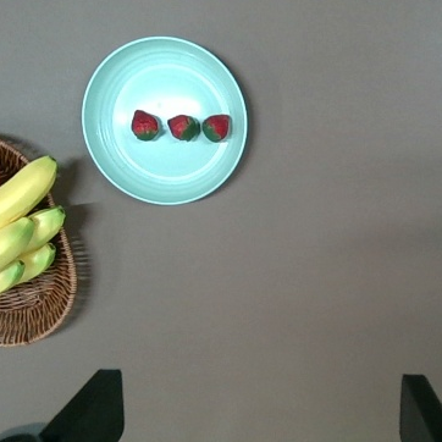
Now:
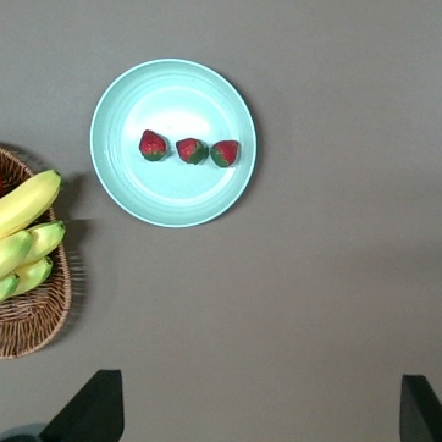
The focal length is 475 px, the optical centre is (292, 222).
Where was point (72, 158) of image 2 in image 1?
[66, 143]
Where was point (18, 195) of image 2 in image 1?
[16, 184]
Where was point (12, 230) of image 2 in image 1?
[13, 217]
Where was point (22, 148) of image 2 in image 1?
[16, 137]
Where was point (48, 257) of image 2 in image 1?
[50, 242]
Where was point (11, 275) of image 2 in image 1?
[16, 262]
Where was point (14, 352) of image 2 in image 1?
[25, 338]
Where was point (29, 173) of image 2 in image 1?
[25, 161]
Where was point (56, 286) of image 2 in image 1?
[61, 271]
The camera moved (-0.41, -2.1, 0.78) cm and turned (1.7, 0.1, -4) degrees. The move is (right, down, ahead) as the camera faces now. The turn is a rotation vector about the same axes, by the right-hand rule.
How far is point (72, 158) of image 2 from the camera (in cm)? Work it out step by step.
Same point in image 1: (66, 143)
Lens distortion: small
Corrected for the turn = (66, 143) rotated by (-1.7, -0.1, 4) degrees = (72, 142)
Disparity in y = 142 - 158 = -16 px
Pixels from centre = 142 - 222 = -80 px
Depth = (focal length * move down - pixels from centre * move ahead) / disparity = (475 * (-2.1) - (-80) * 0.78) / (-16) = (-997.5 - (-62.4)) / (-16) = -935.1 / (-16) = 58.4 cm
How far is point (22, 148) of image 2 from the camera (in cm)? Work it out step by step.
Same point in image 1: (16, 137)
Lens distortion: small
Corrected for the turn = (16, 137) rotated by (-1.7, -0.1, 4) degrees = (22, 132)
Disparity in y = 132 - 148 = -16 px
Pixels from centre = 132 - 222 = -90 px
Depth = (focal length * move down - pixels from centre * move ahead) / disparity = (475 * (-2.1) - (-90) * 0.78) / (-16) = (-997.5 - (-70.2)) / (-16) = -927.3 / (-16) = 58.0 cm
